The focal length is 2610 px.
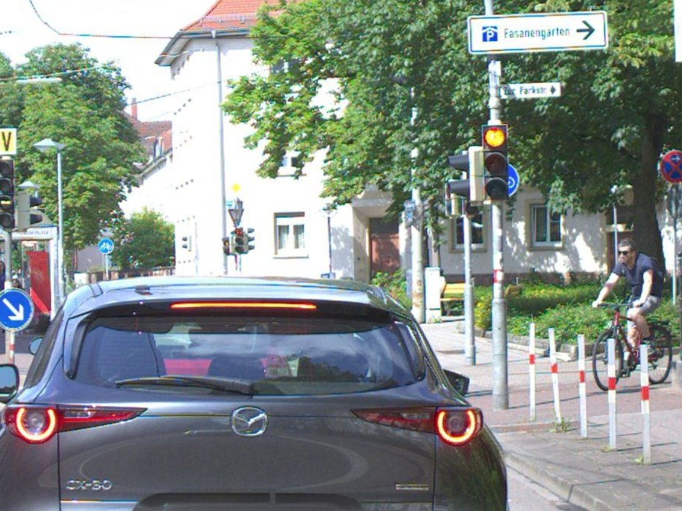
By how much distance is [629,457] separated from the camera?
67.5 feet

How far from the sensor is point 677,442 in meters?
21.9

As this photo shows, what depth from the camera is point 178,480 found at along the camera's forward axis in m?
8.10

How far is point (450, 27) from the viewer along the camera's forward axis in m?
48.6

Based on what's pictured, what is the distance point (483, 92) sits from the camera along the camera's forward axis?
47315mm

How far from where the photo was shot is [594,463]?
2013 centimetres

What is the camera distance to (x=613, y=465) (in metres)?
20.0

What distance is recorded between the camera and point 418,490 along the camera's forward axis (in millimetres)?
8260

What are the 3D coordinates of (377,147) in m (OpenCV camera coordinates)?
(1.04, -3.15, 76.48)

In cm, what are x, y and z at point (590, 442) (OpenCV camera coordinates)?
(213, 159, 2248)

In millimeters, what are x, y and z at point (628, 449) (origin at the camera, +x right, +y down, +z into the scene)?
(2300, 1544, 21048)

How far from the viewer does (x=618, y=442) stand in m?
22.1
